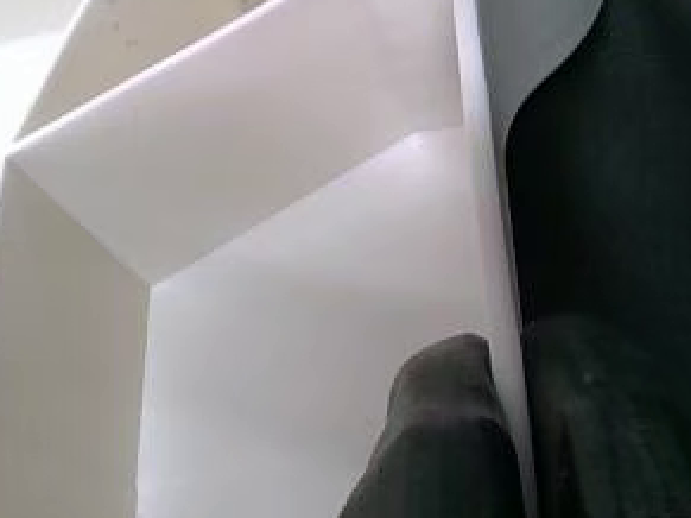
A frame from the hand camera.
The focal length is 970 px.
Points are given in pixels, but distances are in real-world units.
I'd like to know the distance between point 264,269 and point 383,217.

1.9 centimeters

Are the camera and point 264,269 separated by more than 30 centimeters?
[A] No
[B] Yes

A

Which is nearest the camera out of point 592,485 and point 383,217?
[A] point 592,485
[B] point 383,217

A

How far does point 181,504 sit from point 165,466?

0.7 centimeters

